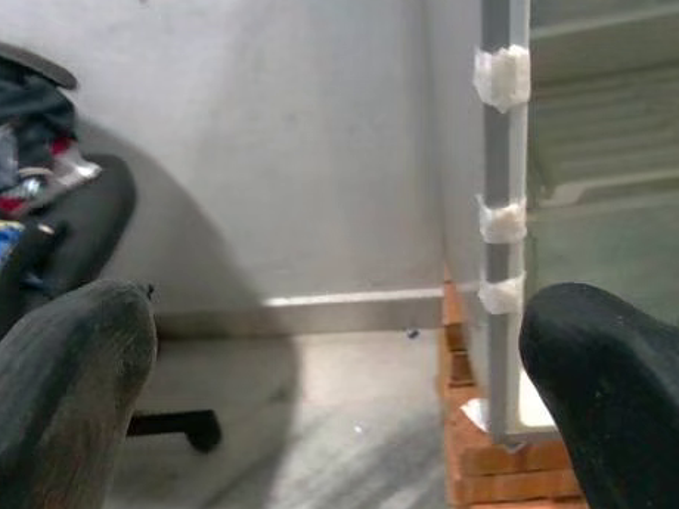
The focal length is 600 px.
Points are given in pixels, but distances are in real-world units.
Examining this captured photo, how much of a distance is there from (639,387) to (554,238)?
57.8 cm

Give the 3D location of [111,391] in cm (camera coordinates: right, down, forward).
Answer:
(-3.2, 1.9, 8.1)

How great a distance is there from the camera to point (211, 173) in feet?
3.34

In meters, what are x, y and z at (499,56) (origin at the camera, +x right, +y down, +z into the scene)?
(0.110, -0.137, 0.428)

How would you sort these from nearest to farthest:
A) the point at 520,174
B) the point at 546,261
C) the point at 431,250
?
1. the point at 520,174
2. the point at 546,261
3. the point at 431,250

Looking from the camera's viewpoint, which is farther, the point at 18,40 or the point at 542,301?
the point at 18,40

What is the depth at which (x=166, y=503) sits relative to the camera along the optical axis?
931mm

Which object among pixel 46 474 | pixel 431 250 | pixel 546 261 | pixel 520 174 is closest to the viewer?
pixel 46 474

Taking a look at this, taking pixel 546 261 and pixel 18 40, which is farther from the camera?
pixel 18 40

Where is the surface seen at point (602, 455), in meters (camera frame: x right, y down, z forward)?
(0.035, 0.027, 0.080)

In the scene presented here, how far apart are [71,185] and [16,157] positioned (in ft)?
0.25

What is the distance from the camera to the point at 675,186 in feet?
1.92

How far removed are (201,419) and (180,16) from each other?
63.0cm

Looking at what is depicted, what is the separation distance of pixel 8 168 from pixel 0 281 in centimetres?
21.0

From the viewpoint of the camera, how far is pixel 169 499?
0.94m

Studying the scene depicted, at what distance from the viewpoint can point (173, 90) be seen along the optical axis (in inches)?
37.17

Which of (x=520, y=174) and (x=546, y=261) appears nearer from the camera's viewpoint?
(x=520, y=174)

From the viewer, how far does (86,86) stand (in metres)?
0.95

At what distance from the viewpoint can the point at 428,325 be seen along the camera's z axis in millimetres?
1152

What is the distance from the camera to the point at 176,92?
37.20 inches

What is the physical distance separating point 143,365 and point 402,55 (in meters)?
0.86

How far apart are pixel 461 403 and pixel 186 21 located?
672 millimetres

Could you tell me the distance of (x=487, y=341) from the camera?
0.59 metres
